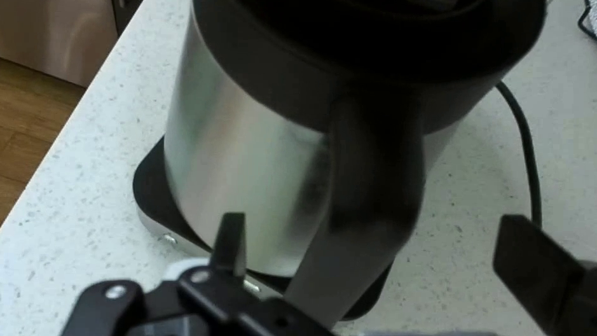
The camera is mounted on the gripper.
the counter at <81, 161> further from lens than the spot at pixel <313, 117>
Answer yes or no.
yes
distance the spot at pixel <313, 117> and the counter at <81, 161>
0.230 m
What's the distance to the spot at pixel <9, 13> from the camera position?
1.126 m
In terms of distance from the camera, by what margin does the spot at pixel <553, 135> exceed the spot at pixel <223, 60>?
0.278 m
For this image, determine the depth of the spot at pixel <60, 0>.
1.034 m
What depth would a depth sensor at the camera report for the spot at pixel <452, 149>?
0.411 m
